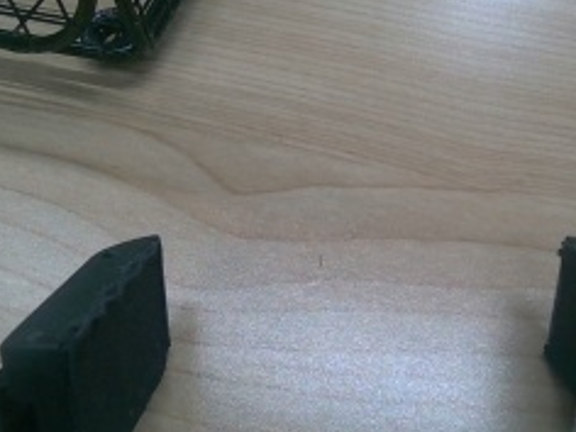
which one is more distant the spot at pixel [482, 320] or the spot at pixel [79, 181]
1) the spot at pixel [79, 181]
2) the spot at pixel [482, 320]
1)
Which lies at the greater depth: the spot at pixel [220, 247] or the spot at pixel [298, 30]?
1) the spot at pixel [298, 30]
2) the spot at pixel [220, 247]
1)
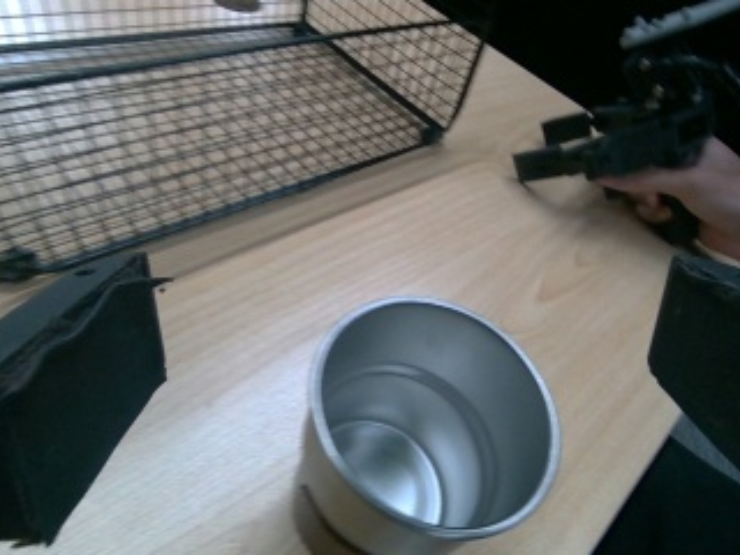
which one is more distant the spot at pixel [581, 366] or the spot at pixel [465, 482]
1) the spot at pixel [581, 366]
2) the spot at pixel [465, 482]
1)
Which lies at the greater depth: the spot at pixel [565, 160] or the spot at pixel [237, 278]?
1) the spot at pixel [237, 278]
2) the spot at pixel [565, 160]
2)
